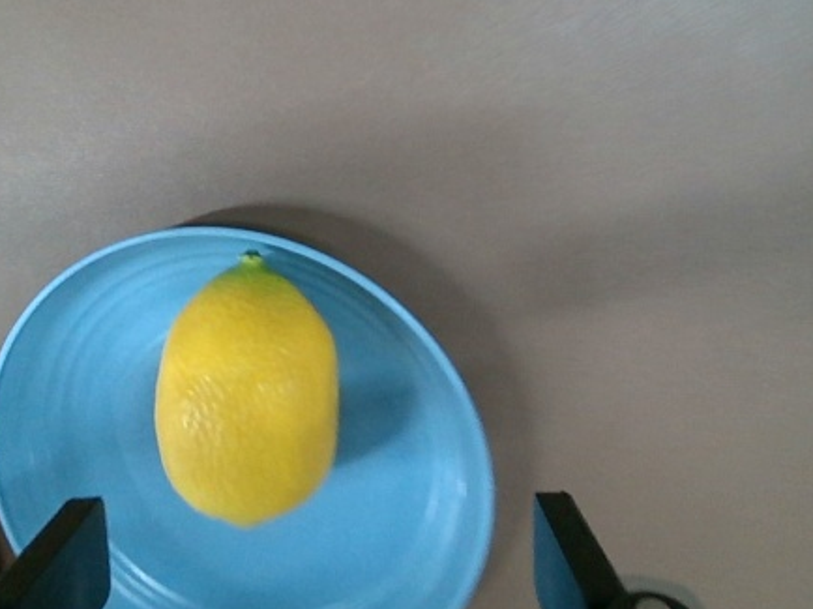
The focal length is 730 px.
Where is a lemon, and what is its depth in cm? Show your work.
Pixel: (246, 377)
Edge pixels: (247, 253), (247, 525)
Span in pixels = 525 - 253 = 272 px
True span: about 9.4 cm
Distance = focal length * true span / span in pixels = 730 * 9.4 / 272 = 25.2 cm
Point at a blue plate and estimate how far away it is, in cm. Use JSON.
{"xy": [338, 593], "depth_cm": 30.1}
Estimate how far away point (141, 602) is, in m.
0.32
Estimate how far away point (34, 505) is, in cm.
30.8
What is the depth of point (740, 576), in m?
0.28
